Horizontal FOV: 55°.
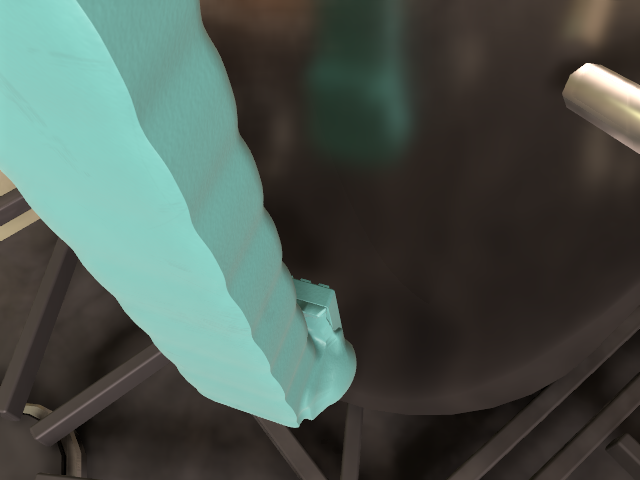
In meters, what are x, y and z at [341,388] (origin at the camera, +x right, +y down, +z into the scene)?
(0.006, 0.043, 0.178)

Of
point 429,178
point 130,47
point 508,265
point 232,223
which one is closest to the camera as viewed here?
point 130,47

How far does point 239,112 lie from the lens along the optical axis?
0.170 metres

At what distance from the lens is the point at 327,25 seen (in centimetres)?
13.0

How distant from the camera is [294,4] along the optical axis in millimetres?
129

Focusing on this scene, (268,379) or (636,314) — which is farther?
(636,314)

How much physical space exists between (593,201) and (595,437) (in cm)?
23.8

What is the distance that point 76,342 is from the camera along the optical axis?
43.5 cm

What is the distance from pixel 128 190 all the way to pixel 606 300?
0.717 feet

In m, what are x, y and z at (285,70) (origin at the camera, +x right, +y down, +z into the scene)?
(-0.008, -0.040, 0.147)

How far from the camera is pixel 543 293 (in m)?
0.221

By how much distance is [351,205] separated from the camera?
184 mm

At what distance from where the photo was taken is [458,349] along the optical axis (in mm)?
265

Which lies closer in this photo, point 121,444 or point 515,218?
point 515,218

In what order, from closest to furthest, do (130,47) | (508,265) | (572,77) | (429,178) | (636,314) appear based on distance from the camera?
(130,47) < (572,77) < (429,178) < (508,265) < (636,314)

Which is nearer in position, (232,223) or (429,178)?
(232,223)

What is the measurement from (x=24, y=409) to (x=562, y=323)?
33.3 centimetres

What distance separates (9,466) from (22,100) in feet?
1.224

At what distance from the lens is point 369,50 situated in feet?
0.433

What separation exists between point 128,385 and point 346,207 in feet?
0.845

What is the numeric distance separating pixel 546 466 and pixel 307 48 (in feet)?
0.991

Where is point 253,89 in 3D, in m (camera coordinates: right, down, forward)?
(-0.017, -0.039, 0.158)

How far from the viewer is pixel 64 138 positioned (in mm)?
74
